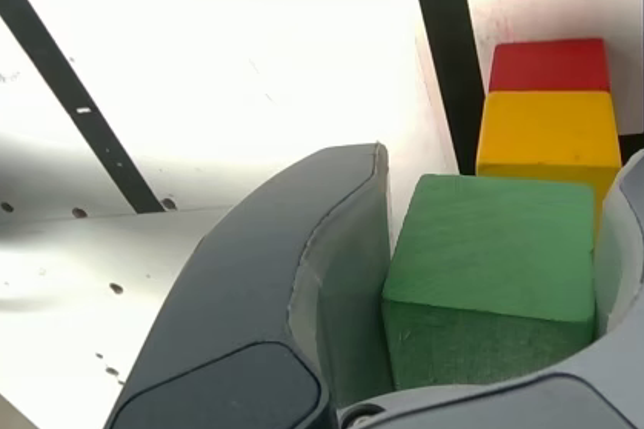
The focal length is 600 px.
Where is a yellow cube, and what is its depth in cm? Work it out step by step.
Pixel: (555, 136)
Opposite edges: (482, 130), (619, 153)
Size in the image = sqrt((619 - 482)^2 + (153 - 130)^2) = 139 px
Real size ≈ 4.0 cm
Distance from the camera = focal length * real size / size in the image = 600 * 4.0 / 139 = 17.3 cm
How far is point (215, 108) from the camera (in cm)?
28.1
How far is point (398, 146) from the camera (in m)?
0.275
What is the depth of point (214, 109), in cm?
28.2
